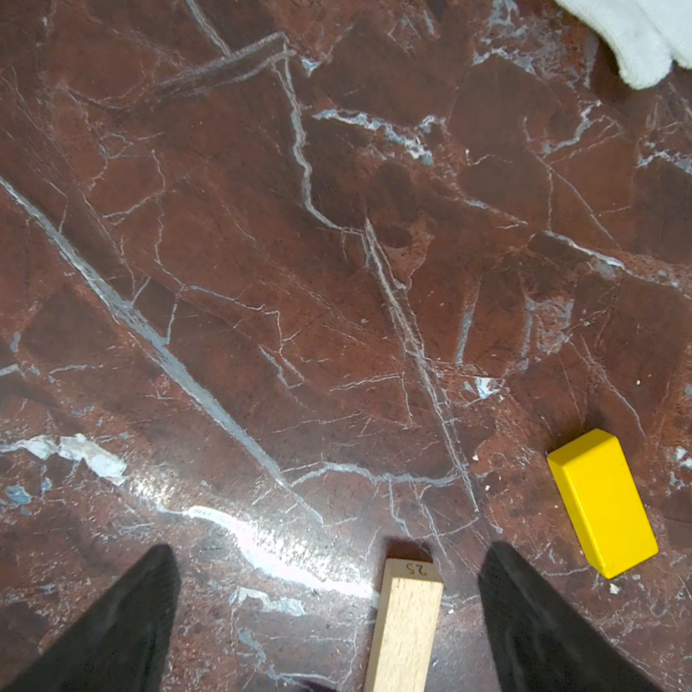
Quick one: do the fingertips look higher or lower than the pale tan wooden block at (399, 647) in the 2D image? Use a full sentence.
In the 2D image, the fingertips appear higher than the pale tan wooden block at (399, 647).
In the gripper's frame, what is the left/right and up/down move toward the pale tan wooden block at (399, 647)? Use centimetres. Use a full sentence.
Aligning the claw with the pale tan wooden block at (399, 647) in the gripper frame takes 3.2 cm right and 11.1 cm down.
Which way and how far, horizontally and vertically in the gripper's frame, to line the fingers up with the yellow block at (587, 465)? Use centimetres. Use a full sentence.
To line the gripper up with the yellow block at (587, 465) in its own frame, it should move 11.8 cm right and 3.9 cm down.
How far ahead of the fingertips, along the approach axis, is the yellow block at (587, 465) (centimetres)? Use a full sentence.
The gripper's remaining advance to be level with the yellow block at (587, 465) is 7.3 cm.
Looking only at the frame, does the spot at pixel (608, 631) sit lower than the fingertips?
Yes.
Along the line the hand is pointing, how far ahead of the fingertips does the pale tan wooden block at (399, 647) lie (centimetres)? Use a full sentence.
Counting only the direction the gripper points, the pale tan wooden block at (399, 647) is ahead of the jaw tips by 3.9 cm.
